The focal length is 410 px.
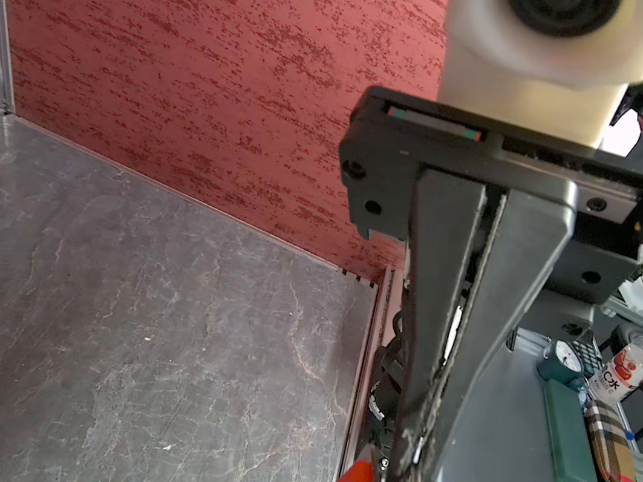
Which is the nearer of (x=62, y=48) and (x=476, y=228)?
(x=476, y=228)

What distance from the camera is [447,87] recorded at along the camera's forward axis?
0.121 metres

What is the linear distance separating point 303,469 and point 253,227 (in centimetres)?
42.7

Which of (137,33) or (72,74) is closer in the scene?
(137,33)

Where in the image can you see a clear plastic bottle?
(629, 367)

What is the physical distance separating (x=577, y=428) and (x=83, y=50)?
1025mm

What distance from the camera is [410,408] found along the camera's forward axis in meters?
0.096

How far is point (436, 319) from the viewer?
0.331 ft

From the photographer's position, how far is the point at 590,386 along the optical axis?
709mm

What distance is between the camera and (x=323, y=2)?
64.3 centimetres

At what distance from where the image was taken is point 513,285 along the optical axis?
0.324ft

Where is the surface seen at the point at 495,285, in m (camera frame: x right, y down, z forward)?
(0.046, 0.011, 0.100)

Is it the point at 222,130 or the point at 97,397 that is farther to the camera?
the point at 222,130

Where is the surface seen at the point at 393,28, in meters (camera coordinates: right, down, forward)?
(0.113, -0.297, 0.630)

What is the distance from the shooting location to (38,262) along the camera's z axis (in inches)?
23.82

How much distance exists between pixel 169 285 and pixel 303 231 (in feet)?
0.950

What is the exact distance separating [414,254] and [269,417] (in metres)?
0.474

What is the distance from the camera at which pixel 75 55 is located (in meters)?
0.797
